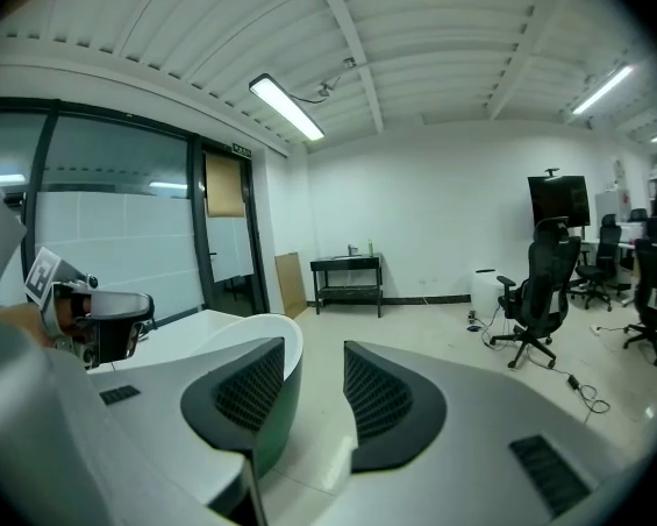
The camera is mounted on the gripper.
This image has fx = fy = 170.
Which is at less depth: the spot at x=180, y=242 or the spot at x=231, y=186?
spot at x=180, y=242

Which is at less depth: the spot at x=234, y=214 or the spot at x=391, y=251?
spot at x=234, y=214

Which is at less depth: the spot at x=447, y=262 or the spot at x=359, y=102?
spot at x=359, y=102

